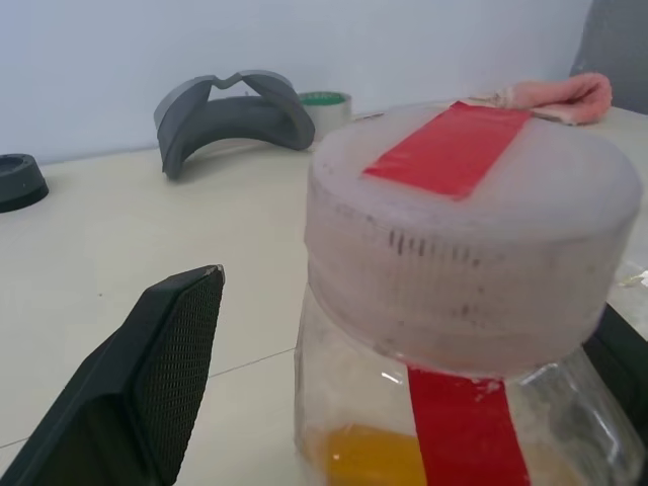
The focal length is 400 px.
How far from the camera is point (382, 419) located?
3.15 inches

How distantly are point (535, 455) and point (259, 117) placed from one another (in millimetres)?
441

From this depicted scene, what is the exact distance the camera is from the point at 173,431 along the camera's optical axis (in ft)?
0.23

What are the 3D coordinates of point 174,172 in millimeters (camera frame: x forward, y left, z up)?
(407, 154, 76)

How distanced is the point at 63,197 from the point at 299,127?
25.7 cm

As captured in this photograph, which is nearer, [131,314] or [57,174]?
[131,314]

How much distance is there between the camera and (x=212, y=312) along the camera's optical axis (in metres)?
0.09

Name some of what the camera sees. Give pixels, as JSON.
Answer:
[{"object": "cap", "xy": [471, 234]}]

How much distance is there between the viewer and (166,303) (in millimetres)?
72

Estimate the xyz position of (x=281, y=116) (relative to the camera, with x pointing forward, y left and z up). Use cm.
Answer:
(46.1, 5.0, 15.1)

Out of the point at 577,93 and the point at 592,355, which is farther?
the point at 577,93

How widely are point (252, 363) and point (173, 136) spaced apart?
0.878 ft

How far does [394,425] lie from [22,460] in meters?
0.06

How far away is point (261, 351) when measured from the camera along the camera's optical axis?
0.736 ft

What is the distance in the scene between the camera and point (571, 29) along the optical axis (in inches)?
29.84

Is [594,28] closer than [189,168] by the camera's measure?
No

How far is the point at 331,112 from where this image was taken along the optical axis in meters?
0.52

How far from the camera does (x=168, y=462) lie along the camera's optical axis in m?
0.07
